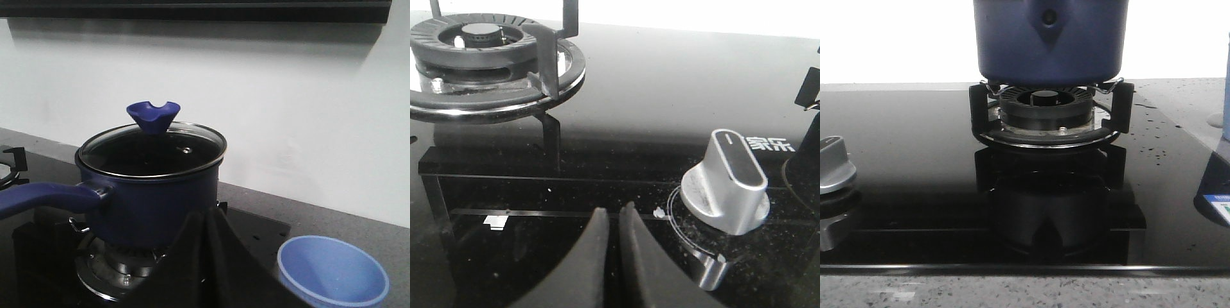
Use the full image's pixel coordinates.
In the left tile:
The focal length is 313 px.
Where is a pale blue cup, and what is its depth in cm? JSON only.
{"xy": [333, 279], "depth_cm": 30.4}
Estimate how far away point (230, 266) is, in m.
0.08
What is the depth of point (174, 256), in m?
0.08
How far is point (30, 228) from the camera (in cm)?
46.3
